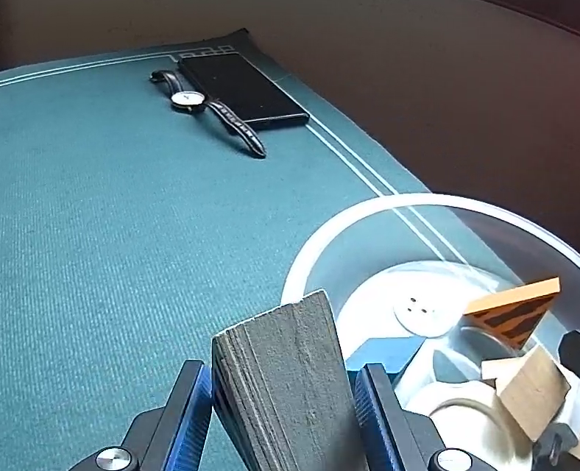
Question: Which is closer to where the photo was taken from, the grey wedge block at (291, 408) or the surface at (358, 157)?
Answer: the grey wedge block at (291, 408)

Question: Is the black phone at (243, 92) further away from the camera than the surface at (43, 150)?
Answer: yes

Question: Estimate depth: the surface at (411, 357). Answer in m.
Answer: 0.192 meters

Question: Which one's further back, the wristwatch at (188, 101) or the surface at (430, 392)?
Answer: the wristwatch at (188, 101)

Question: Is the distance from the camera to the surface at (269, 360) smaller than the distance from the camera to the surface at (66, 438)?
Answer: yes

